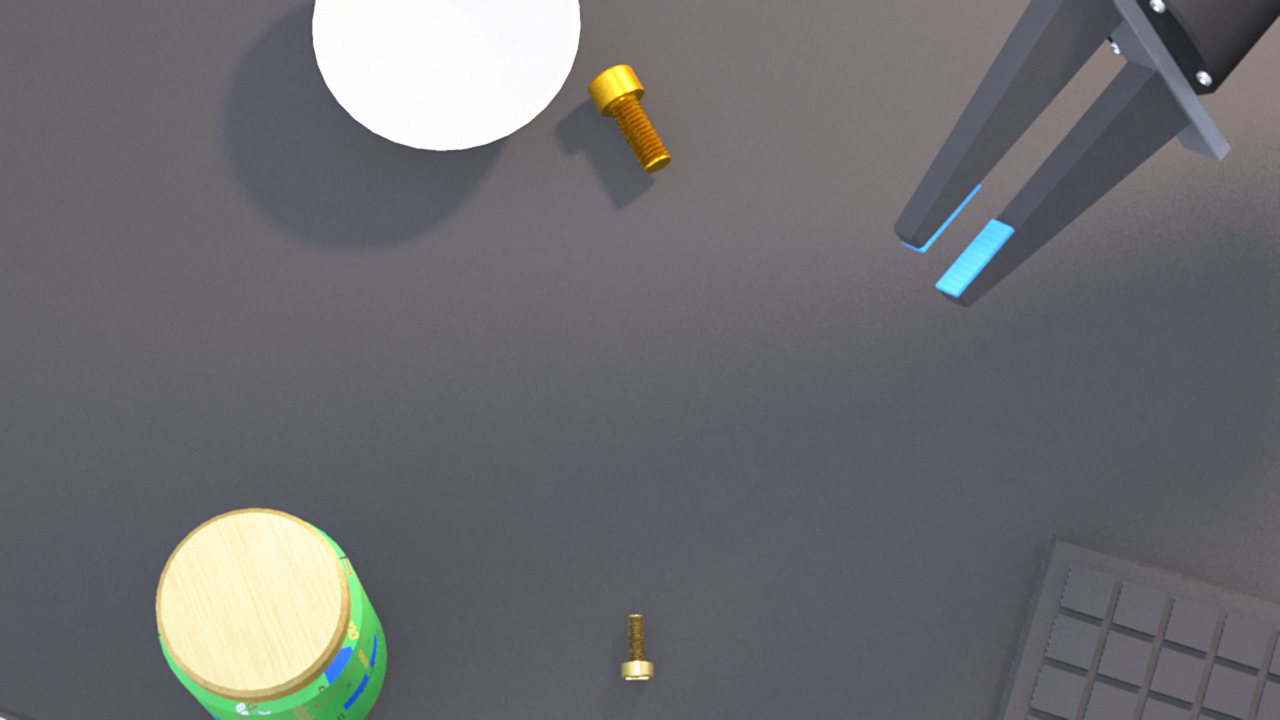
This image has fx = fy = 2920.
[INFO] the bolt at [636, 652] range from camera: 1.040 meters
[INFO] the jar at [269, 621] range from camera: 0.941 meters
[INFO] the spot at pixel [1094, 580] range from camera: 1.036 meters
